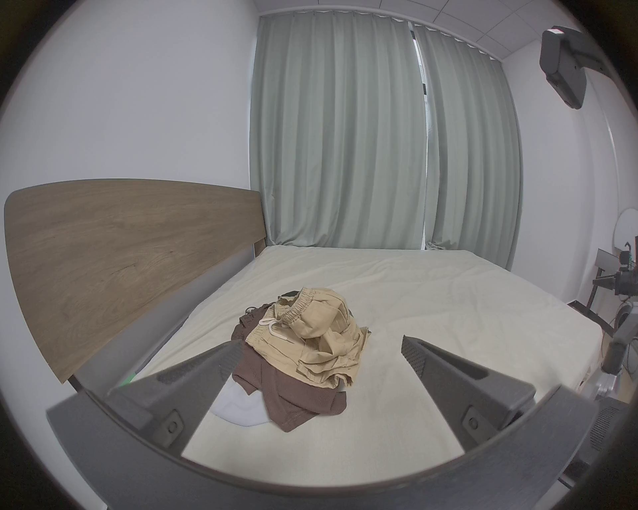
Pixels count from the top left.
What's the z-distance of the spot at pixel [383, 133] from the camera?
118 cm.
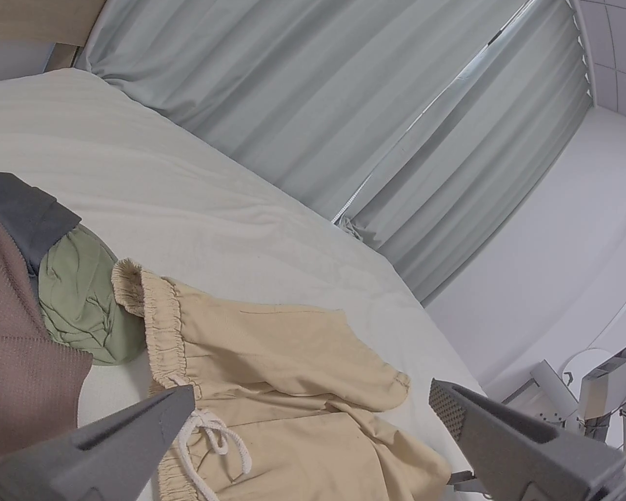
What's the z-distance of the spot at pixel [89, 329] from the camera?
16 cm.
